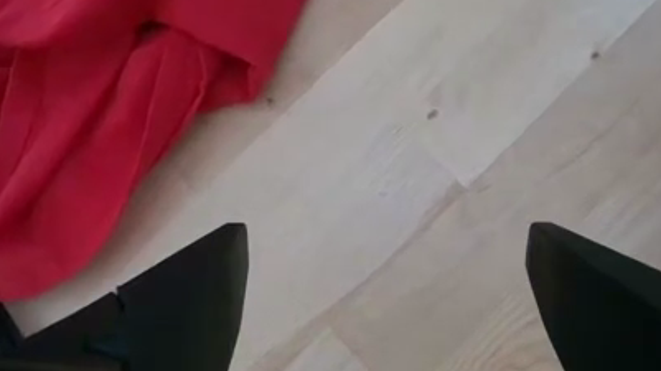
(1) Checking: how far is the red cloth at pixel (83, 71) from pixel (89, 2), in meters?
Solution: 0.037 meters.
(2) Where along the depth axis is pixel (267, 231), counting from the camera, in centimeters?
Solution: 26.6 centimeters.
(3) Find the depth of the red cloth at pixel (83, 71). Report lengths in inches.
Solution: 10.5 inches.
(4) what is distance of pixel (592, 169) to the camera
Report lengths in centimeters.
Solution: 24.5 centimeters.
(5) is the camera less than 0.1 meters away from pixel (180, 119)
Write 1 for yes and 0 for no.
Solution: 0
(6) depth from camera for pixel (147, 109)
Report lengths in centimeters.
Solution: 25.9 centimeters.
